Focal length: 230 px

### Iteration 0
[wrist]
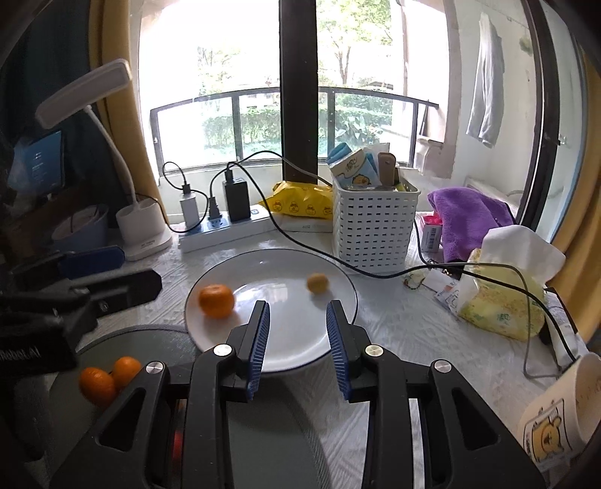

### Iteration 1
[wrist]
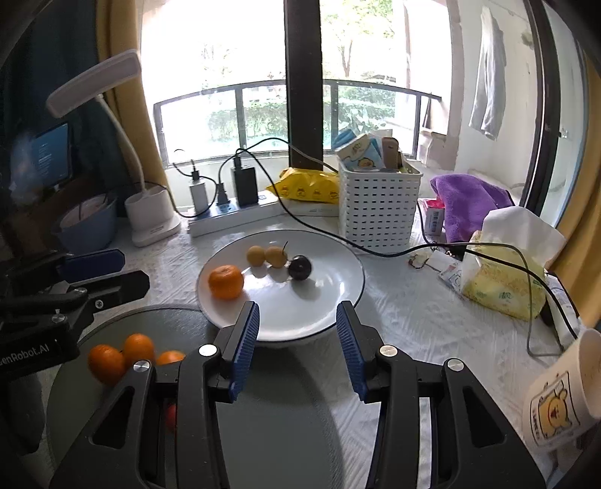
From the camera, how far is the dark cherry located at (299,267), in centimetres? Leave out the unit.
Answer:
25.5
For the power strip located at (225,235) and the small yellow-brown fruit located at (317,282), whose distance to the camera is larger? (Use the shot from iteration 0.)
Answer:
power strip
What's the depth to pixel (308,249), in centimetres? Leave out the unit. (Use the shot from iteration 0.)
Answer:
35.0
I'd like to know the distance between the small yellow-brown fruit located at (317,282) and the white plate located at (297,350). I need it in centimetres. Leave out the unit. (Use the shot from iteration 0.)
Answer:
8.5
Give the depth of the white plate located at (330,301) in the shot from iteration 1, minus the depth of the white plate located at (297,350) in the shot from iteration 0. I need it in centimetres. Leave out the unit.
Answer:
3.2
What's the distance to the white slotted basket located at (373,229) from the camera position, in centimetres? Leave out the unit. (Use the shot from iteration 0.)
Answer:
26.0
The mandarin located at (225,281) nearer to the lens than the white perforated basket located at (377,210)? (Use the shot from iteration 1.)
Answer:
yes
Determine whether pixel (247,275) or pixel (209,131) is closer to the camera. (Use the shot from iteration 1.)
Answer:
pixel (247,275)
